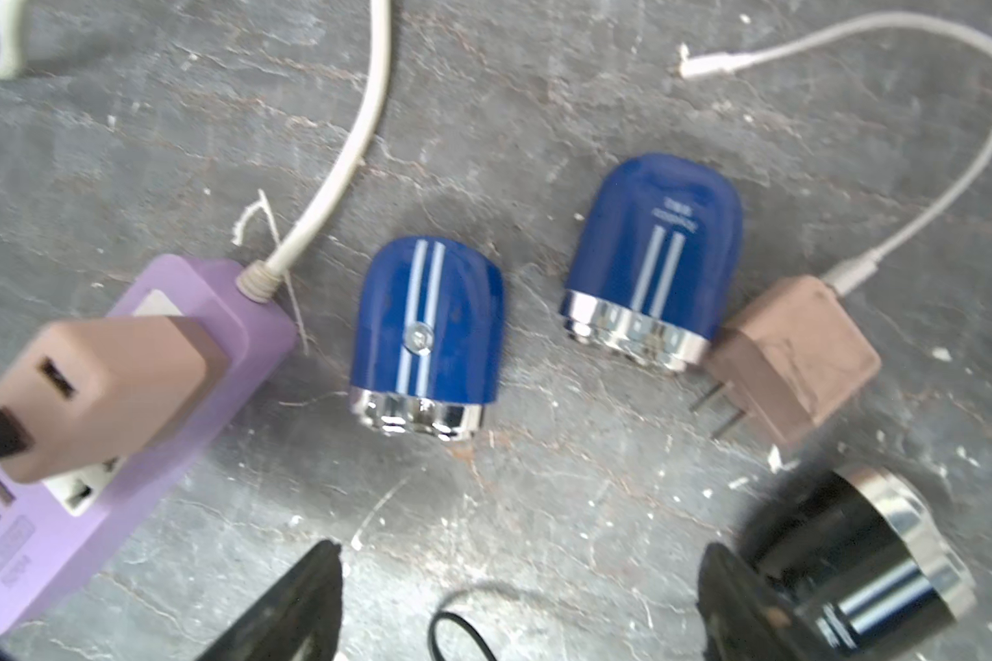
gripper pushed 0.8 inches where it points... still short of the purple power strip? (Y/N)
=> Y
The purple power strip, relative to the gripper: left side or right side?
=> left
